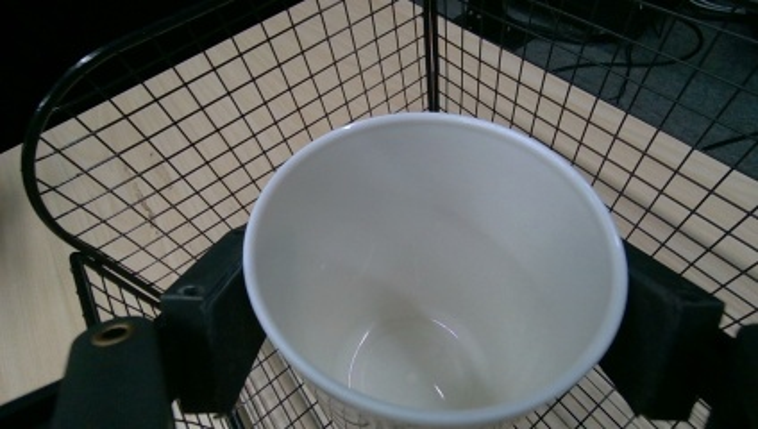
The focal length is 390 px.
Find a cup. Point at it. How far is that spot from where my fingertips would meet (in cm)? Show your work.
Where the fingertips would meet: at (409, 236), depth ≈ 11.2 cm
Cup: at (433, 269), depth ≈ 11.7 cm
Ahead = object depth - fingertip depth = 11.7 - 11.2 = 0.5 cm
Right of the fingertips ≈ 0.8 cm
Down from the fingertips ≈ 1.0 cm
Total distance = √(ahead² + right² + down²) = √(0.5² + 0.8² + 1.0²) = 1.4 cm
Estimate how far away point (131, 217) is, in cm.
31.2
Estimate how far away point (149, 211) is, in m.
0.31
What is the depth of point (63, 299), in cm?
27.6
